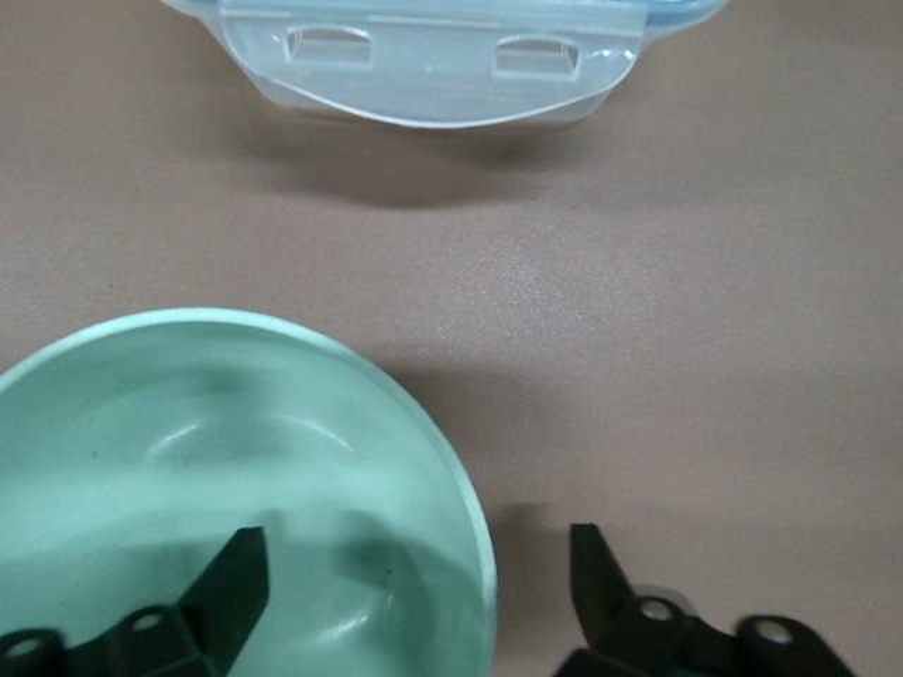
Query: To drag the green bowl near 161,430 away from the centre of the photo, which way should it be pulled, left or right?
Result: left
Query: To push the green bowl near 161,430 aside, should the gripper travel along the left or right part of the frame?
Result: left
